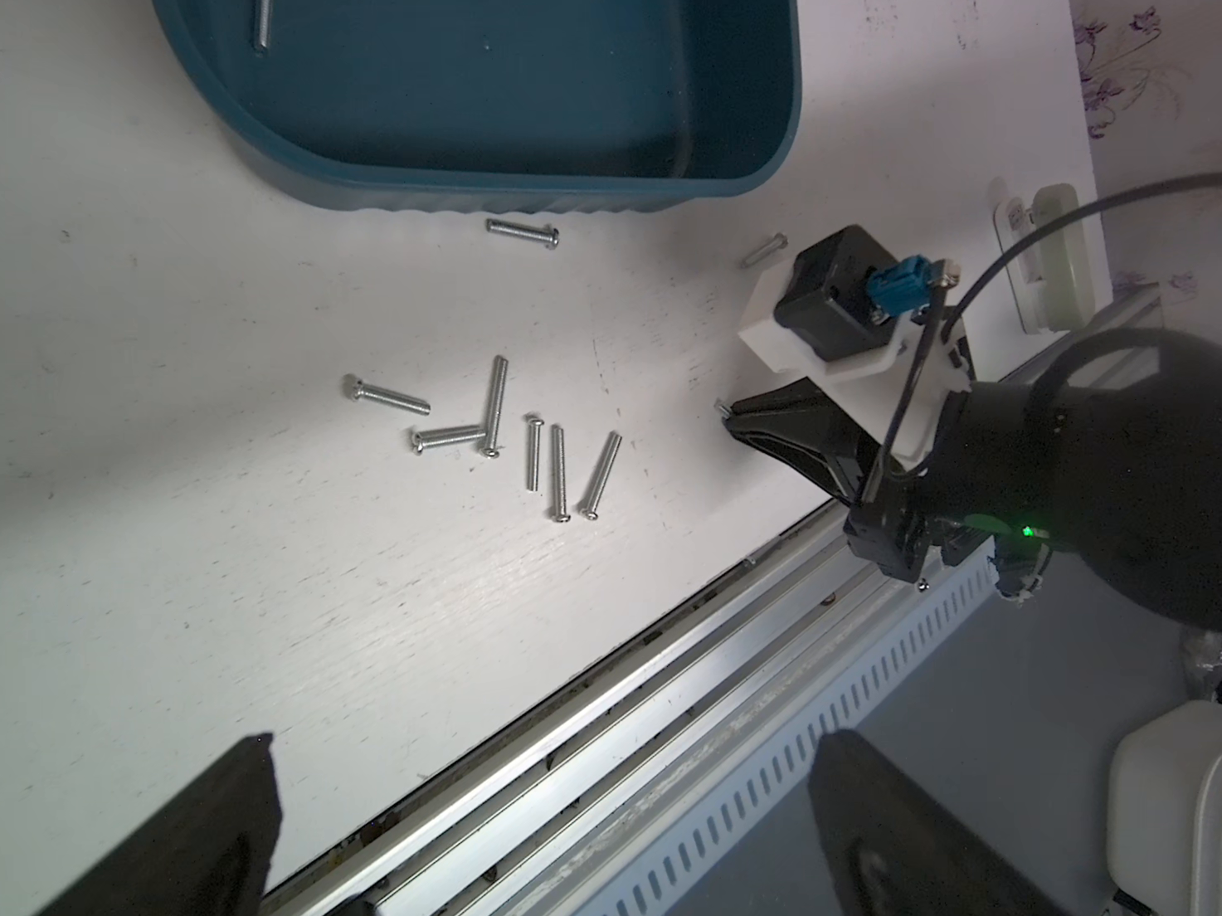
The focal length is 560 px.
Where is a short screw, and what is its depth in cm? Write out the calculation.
Position in the image: (532, 479)
Endpoints: (534, 415), (535, 491)
Size in pixels = √((535 − 534)² + (491 − 415)²) = 76 px
True size ≈ 3.4 cm
Depth = focal length × true size ÷ size in pixels = 560 × 3.4 ÷ 76 = 25.1 cm
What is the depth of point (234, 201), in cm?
21.2
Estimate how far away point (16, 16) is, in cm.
18.4
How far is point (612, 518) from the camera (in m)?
0.29
